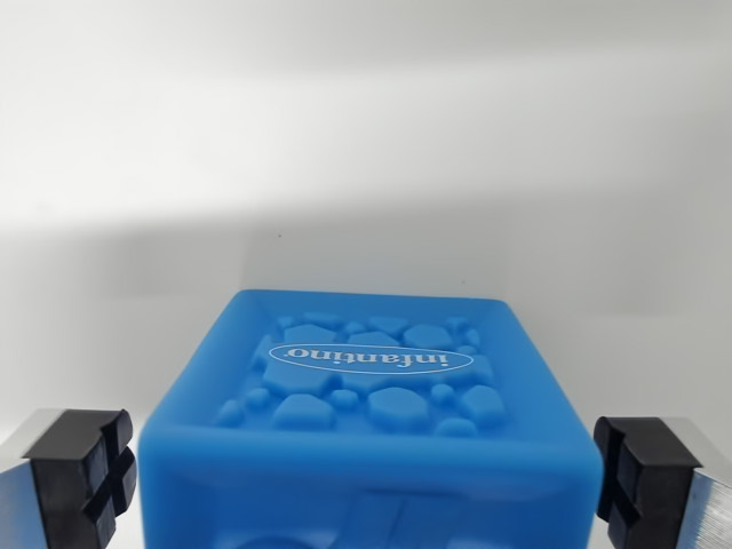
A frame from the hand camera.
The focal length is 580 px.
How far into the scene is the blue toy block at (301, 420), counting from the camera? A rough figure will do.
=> Roughly 72 mm from the viewpoint.
